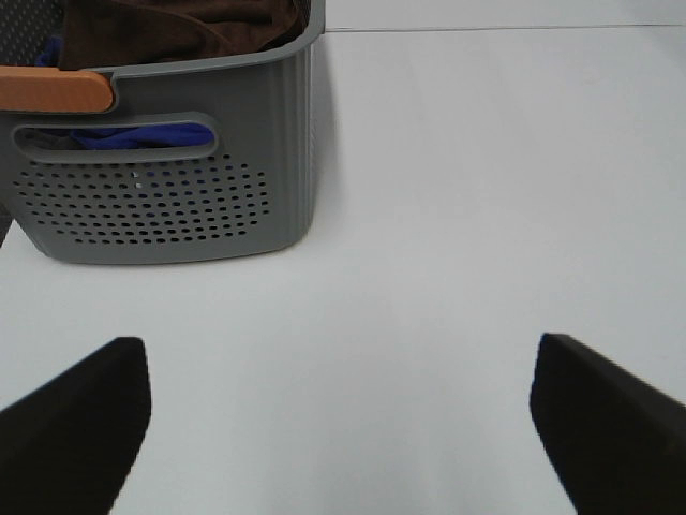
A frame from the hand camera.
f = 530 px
Determine the axial distance between the fingertips and the grey perforated basket @ column 162, row 200. Use centimeters. Digits only.
Answer: 26.2
Is the gripper pointing at the blue cloth @ column 162, row 136 tightly enough, meaning within 4.5 centimeters? Reply YES or NO.
Answer: NO.
The dark reddish-brown towel @ column 177, row 27 — how far ahead of the fingertips along the approach axis (centimeters)? Digits only.
Answer: 38.0
Say the move that gets the fingers lined up with the dark reddish-brown towel @ column 177, row 27. Use centimeters. Digits only. Use signs: + is right and up.
Answer: [-13.2, 7.6]
